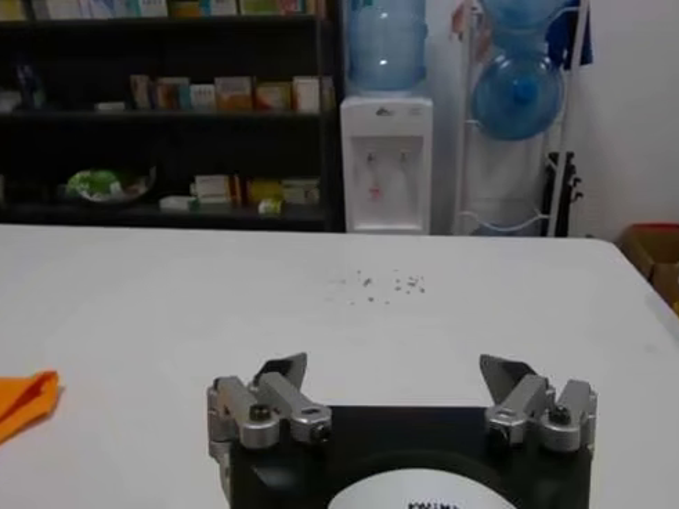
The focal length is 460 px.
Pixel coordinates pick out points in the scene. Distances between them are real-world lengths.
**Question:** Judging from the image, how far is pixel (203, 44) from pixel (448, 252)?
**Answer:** Around 5.2ft

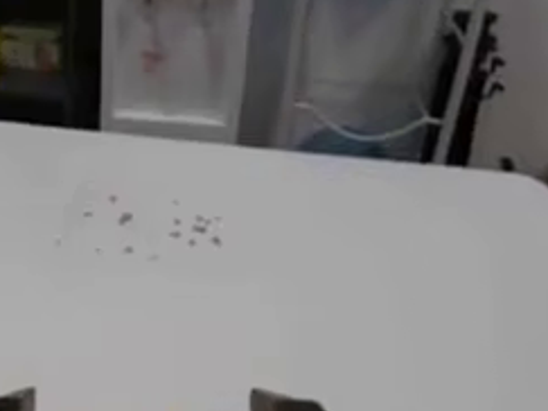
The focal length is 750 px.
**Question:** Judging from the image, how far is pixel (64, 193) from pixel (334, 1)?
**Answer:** Around 4.5ft

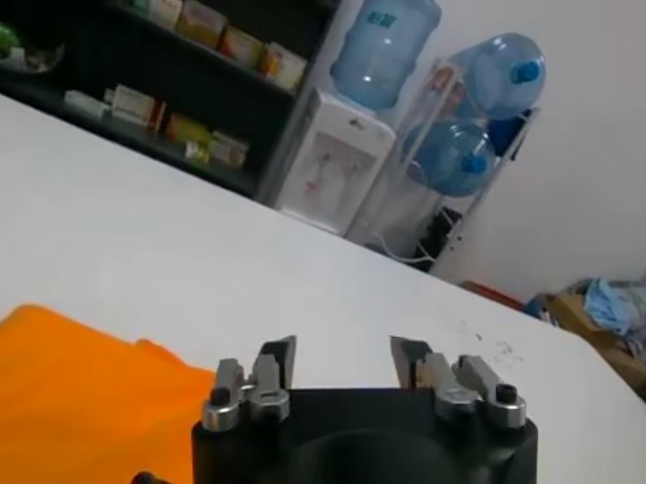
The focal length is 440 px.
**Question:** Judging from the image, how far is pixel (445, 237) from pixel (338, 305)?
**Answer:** Around 4.8ft

